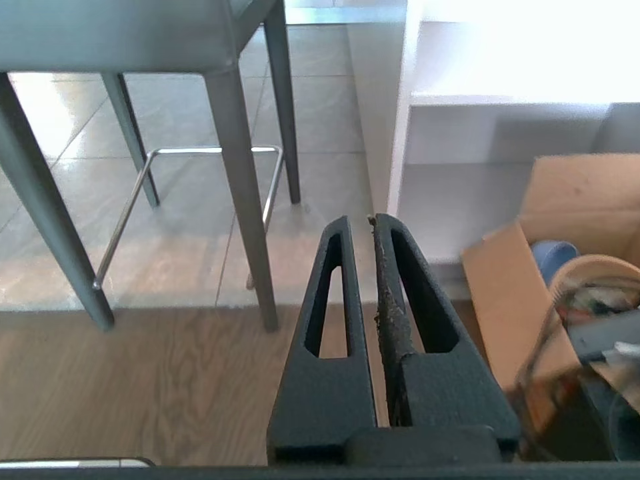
### Compared with pixel column 509, row 209, is pixel column 114, row 175 closer to the camera? (Y/N)
N.

### How long would a straight line from pixel column 336, row 348 to pixel column 87, row 139 be? Answer in mm.
1139 mm.

### What is the direct line distance between pixel column 567, row 356 and pixel column 597, row 121? Answer in mm.
702 mm.

